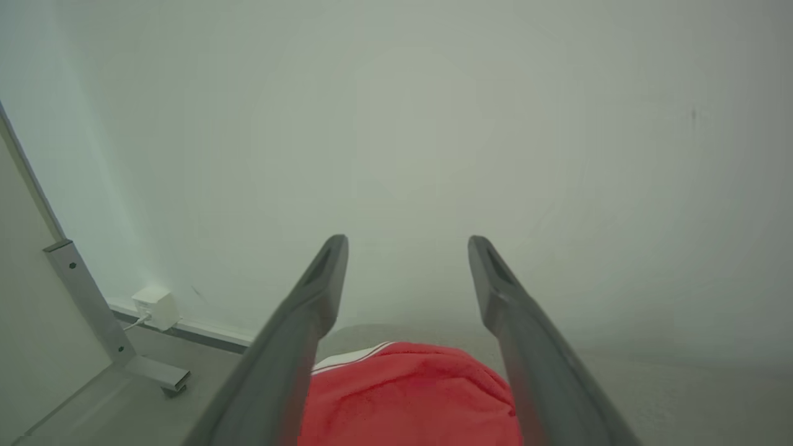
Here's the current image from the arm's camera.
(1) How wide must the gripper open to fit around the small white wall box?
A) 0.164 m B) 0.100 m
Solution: B
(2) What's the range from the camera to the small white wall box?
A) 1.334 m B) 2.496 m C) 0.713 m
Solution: C
